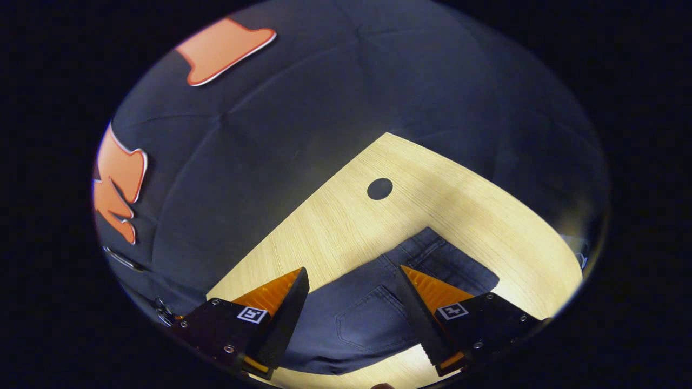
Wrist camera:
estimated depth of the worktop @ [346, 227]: 0.34 meters
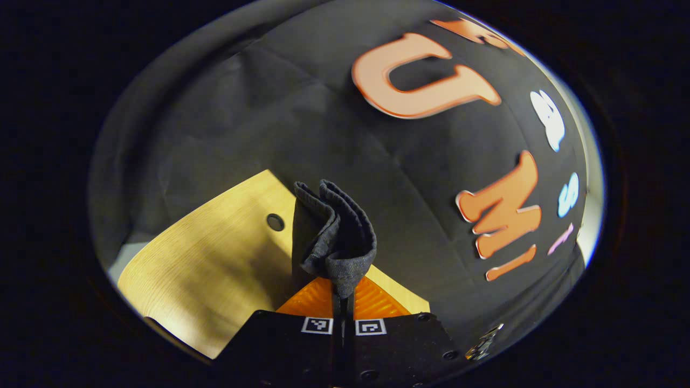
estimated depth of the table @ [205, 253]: 0.25 meters
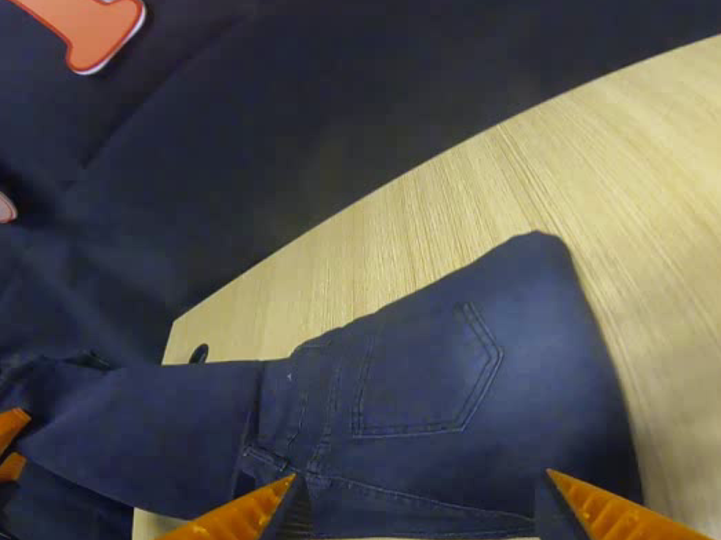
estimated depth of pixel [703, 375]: 0.21 meters
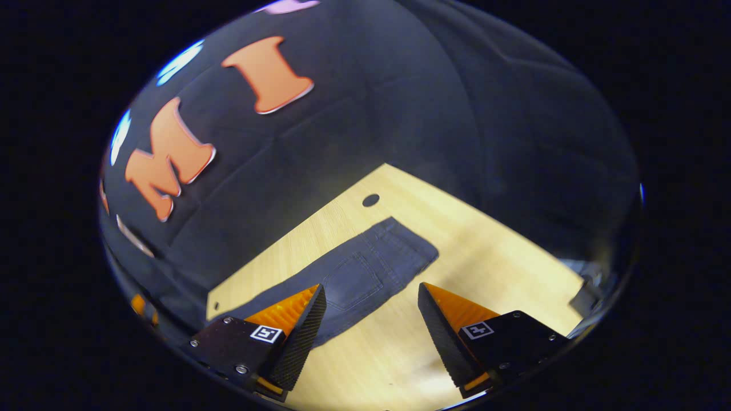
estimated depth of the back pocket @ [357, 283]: 0.32 meters
